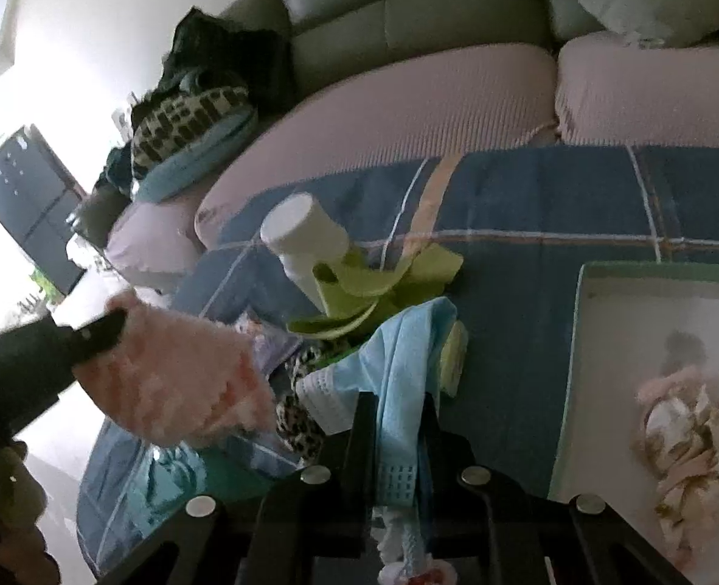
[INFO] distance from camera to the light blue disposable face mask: 11.2cm.
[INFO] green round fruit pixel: Can't see any green round fruit.
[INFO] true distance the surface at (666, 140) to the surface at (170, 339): 49.4cm.
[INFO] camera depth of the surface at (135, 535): 24.4cm.
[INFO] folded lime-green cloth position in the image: (384, 290)
